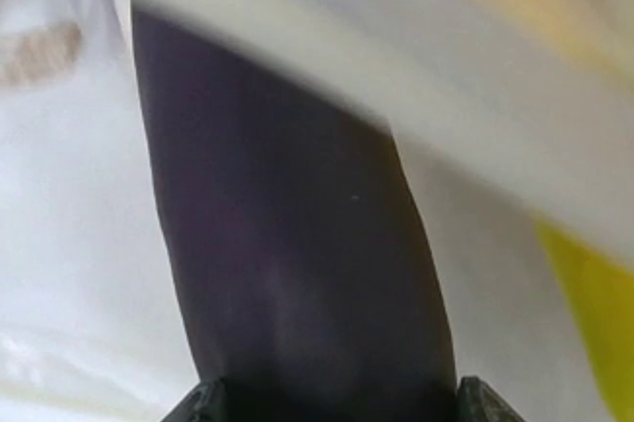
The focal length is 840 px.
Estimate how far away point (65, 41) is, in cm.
27.7
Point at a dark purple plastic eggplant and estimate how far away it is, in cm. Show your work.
Location: (296, 253)
Edge pixels: (182, 308), (429, 246)
Size in the image = √((429 − 182)² + (308 − 246)²) = 255 px
Real size ≈ 4.4 cm
Distance = focal length × real size ÷ size in the image = 840 × 4.4 ÷ 255 = 14.5 cm
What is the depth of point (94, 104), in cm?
27.1
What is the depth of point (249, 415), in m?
0.138
